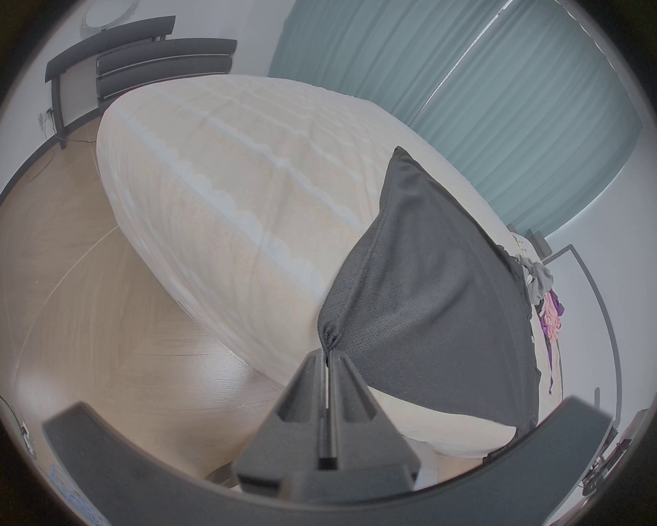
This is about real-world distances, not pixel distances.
Report the point-to-point distance between the spot at pixel (210, 362) and the spot at pixel (407, 341). Roughly is fine. Say it as you would aloud.

Forty-eight centimetres

Report the point-to-point distance between the spot at pixel (452, 144) and the spot at pixel (436, 194). Roughly is fine. Say it as you would aloud.

One hundred forty-five centimetres

Report the point-to-point distance between the spot at pixel (268, 127) and the spot at pixel (287, 280). Roughly is fine. Say it as you would aloud.

Twenty-one centimetres

I need to know if the spot at pixel (268, 127) is closer than 7.7 centimetres to the camera.

No

